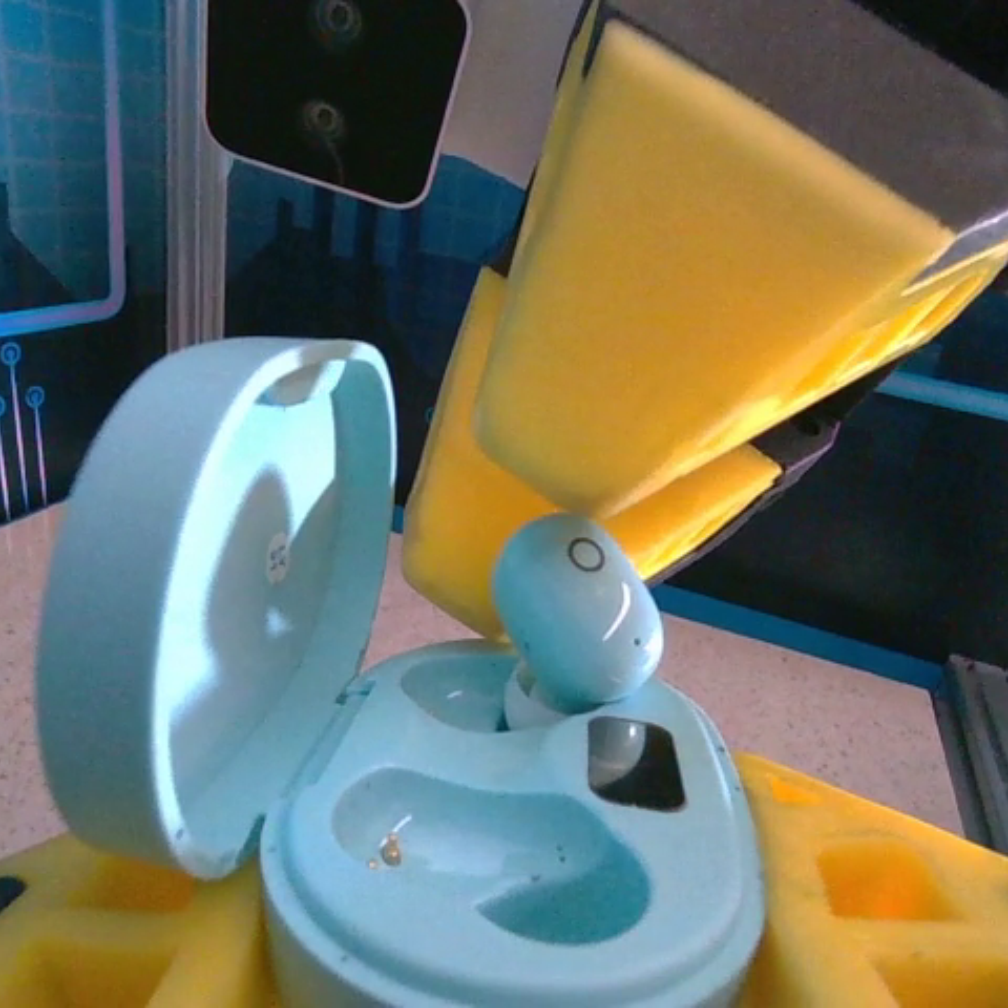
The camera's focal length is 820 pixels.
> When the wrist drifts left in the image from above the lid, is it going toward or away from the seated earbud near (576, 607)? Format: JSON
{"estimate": "away from"}
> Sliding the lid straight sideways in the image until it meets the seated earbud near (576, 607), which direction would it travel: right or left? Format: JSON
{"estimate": "right"}
